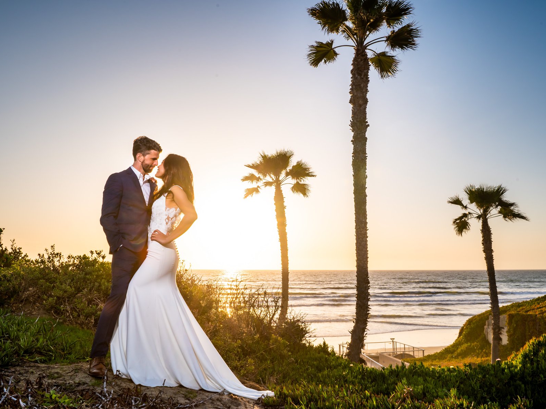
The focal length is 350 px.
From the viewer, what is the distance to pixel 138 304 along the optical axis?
13.6 ft

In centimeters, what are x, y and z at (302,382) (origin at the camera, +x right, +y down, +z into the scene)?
(42, 251, 488)

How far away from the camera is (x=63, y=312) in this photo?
7.31 meters

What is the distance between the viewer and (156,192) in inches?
184

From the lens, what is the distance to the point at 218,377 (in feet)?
13.9

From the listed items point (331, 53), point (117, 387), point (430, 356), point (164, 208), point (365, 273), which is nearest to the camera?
point (117, 387)

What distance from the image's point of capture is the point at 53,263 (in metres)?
8.90

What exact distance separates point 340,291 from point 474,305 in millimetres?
21412

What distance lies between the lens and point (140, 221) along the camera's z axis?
4504mm

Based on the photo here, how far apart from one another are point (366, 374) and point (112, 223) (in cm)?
440

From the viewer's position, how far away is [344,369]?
615 cm

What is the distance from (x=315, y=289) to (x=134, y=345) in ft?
210

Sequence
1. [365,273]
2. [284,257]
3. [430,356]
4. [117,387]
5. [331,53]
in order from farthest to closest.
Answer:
[430,356] > [284,257] > [331,53] > [365,273] > [117,387]

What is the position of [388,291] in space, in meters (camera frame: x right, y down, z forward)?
(22.76, 17.06, 67.51)

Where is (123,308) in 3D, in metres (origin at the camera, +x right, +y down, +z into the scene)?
(-1.79, 1.25, 4.22)

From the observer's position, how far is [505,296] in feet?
204

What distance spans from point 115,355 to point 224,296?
16.1ft

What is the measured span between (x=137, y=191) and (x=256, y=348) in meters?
4.24

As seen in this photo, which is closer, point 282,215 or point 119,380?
point 119,380

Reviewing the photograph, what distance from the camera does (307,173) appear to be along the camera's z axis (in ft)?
66.5

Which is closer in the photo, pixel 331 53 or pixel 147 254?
pixel 147 254

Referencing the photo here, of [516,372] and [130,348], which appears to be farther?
[516,372]

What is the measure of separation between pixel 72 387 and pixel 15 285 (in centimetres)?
490
